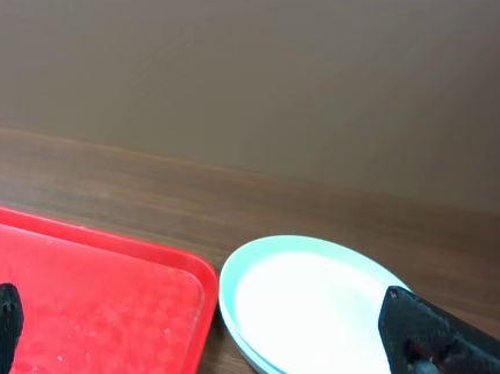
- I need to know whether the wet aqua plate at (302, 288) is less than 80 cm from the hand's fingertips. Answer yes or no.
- yes
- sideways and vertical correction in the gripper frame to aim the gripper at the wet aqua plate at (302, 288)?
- right 10.1 cm, then down 19.7 cm
